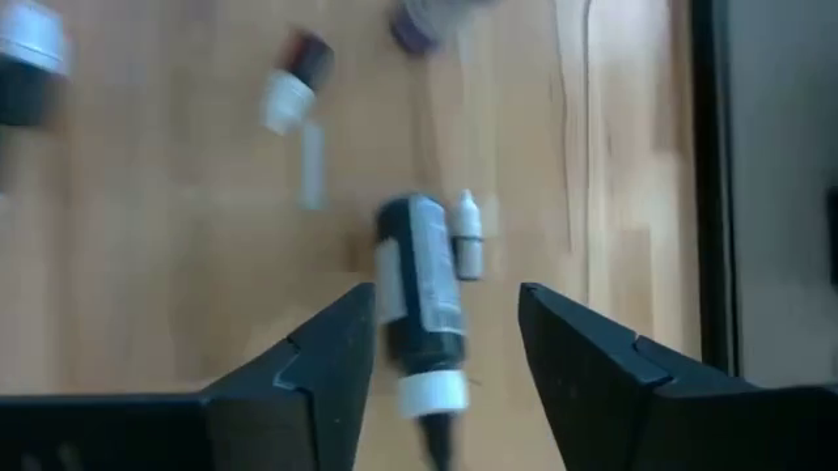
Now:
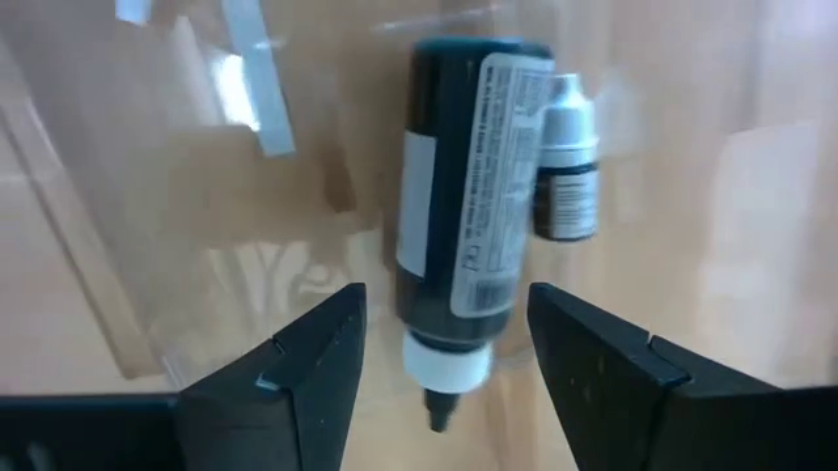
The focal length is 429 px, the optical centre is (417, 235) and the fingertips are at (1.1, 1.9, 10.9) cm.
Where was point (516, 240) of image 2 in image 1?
[451, 284]
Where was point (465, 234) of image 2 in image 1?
[421, 281]
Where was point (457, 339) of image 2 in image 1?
[435, 352]
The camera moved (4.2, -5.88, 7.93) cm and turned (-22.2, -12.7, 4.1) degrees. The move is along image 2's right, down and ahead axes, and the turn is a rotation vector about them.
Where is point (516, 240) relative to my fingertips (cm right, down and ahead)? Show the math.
Match in image 1: (451, 284)
Lens distortion: small
With the camera's turn undone = (451, 284) rotated by (22.2, 12.7, -4.1) degrees = (552, 106)
Parallax in y = 106 - 240 = -134 px
Pixels from centre = 106 - 235 = -129 px
Depth = (focal length * move down - pixels from centre * move ahead) / parallax = (429 * (-5.88) - (-129) * 7.93) / (-134) = (-2522.52 - (-1022.97)) / (-134) = -1499.55 / (-134) = 11.2 cm
Right of the camera = (x - centre x) * depth / focal length = (516 - 417) * 11.2 / 429 = 2.6 cm
Down from the camera = (y - centre y) * depth / focal length = (240 - 235) * 11.2 / 429 = 0.1 cm
Offset = (right, down, depth) - fingertips = (2.6, 0.1, 11.2) - (1.1, 1.9, 10.9) = (1.5, -1.8, 0.3) cm
Between the fingers? maybe
